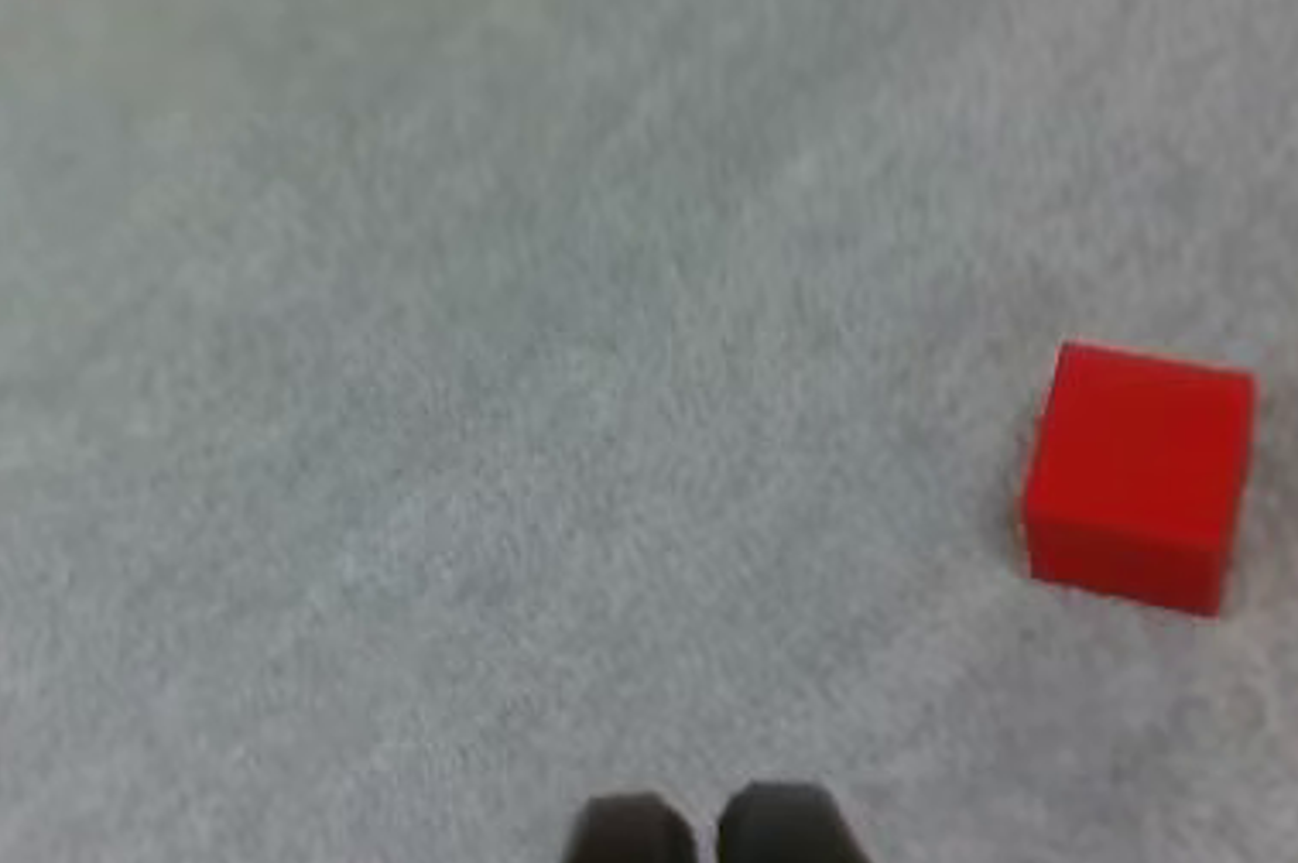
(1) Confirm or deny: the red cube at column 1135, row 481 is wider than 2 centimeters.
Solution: Yes.
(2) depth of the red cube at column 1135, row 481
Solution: 41.1 centimeters.
